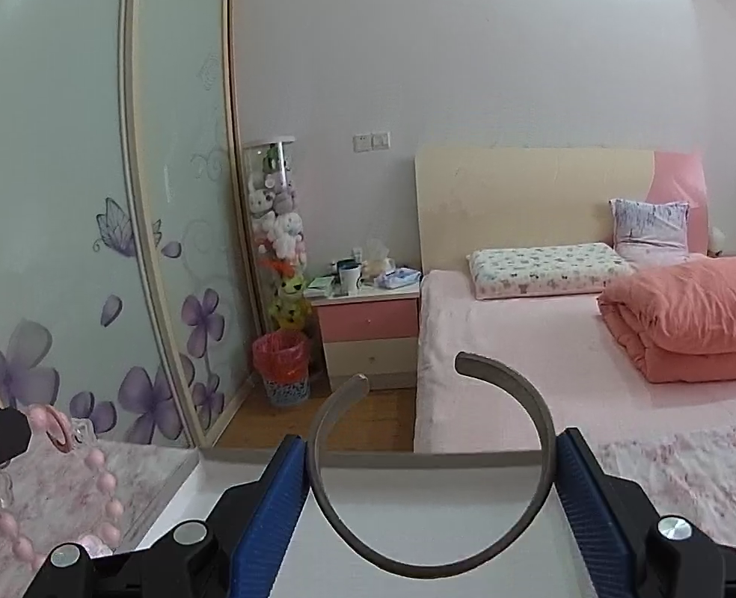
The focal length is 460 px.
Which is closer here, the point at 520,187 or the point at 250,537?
the point at 250,537

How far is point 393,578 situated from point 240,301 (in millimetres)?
2060

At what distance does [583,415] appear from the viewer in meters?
0.916

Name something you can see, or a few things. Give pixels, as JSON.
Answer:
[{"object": "pink bead bracelet", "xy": [98, 498]}, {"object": "grey open bangle", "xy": [425, 564]}]

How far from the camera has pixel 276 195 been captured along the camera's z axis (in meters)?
2.042

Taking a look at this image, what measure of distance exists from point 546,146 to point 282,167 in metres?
1.232

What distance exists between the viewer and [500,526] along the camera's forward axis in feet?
0.962

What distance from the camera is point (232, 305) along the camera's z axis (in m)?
2.123

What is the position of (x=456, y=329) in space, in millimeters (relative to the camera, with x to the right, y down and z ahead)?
(290, 99, 1494)

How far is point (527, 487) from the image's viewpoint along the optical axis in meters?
0.323

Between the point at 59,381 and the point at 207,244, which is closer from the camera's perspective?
the point at 59,381

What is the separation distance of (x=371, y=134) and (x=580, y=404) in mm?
1606

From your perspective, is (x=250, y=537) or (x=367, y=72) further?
(x=367, y=72)

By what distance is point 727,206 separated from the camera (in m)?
1.888

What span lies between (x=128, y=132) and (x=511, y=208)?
163.5 cm

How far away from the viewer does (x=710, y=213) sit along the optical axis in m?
1.919

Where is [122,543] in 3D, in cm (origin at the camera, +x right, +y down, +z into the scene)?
(-21.5, 19.7, 30.8)

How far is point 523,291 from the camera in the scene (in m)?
1.682
